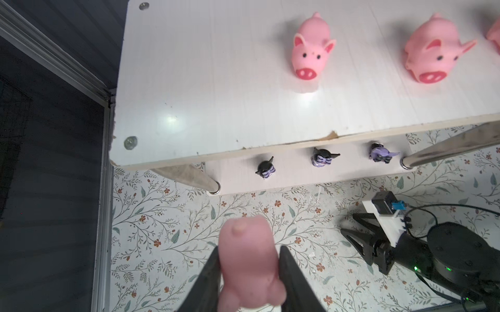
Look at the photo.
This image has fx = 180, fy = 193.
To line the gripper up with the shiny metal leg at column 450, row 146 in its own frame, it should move 357mm right and 37mm down.
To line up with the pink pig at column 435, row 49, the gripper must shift right.
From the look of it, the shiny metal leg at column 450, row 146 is 309mm from the camera.
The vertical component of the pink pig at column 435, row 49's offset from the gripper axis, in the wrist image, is 96mm up.
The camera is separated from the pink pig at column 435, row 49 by 135mm.
